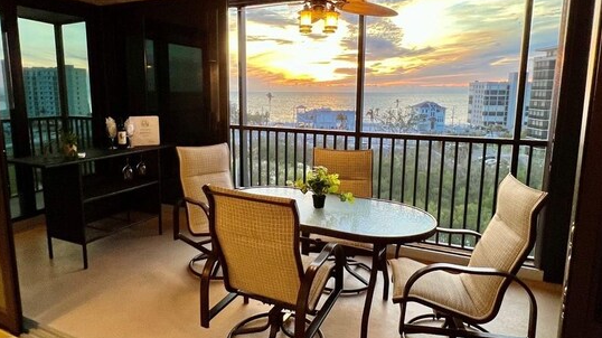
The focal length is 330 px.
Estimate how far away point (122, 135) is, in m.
3.388
